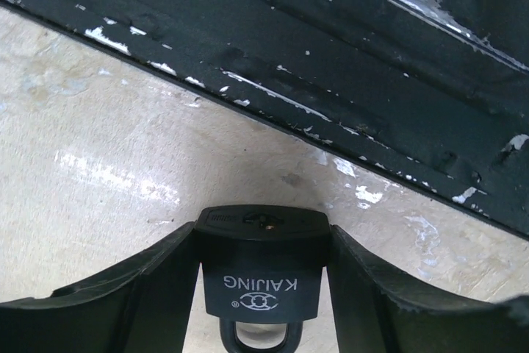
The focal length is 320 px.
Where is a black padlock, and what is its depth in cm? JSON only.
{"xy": [263, 243], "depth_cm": 12.4}
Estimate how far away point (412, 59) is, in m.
0.127
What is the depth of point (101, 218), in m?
0.151
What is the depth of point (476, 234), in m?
0.157
